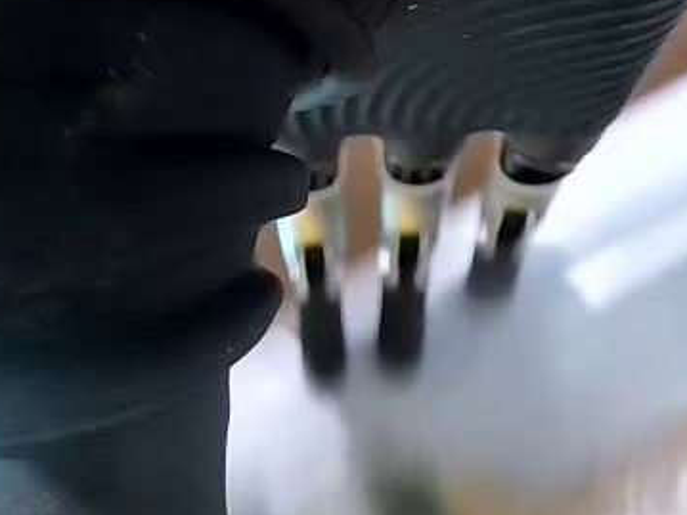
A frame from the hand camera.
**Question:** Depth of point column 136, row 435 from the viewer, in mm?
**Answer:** approximately 66 mm

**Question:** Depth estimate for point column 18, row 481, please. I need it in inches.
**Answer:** approximately 2.5 in

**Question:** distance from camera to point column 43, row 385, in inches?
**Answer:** approximately 2.3 in

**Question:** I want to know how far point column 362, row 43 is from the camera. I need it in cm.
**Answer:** approximately 7.2 cm

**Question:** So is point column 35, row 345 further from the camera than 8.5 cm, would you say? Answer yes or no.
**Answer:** no

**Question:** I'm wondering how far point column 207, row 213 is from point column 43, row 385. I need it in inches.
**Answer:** approximately 1.0 in

